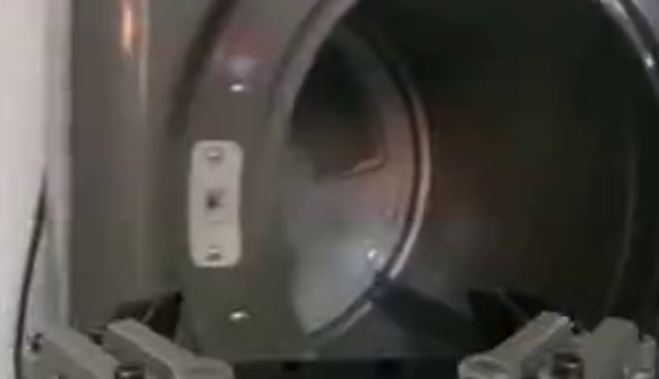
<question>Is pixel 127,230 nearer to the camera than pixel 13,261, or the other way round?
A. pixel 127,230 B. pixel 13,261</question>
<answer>A</answer>
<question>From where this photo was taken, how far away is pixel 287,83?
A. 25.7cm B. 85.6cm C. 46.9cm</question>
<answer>C</answer>
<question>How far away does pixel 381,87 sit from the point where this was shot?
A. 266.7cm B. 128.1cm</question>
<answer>B</answer>
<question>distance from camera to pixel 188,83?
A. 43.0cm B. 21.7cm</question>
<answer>A</answer>
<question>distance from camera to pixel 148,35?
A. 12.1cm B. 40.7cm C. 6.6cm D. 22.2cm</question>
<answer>B</answer>
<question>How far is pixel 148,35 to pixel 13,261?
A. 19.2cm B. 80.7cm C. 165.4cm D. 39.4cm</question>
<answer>B</answer>
